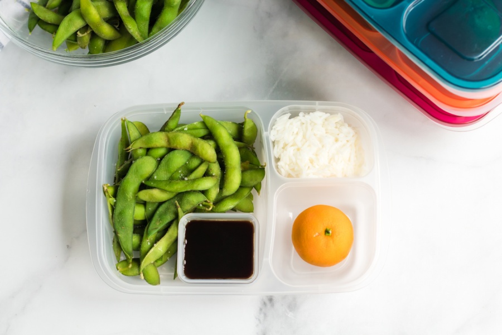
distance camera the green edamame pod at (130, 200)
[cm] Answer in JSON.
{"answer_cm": 54.3}
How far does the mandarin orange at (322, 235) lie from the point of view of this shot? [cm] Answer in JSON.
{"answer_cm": 53.2}
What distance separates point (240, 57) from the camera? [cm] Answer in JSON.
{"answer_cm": 61.2}
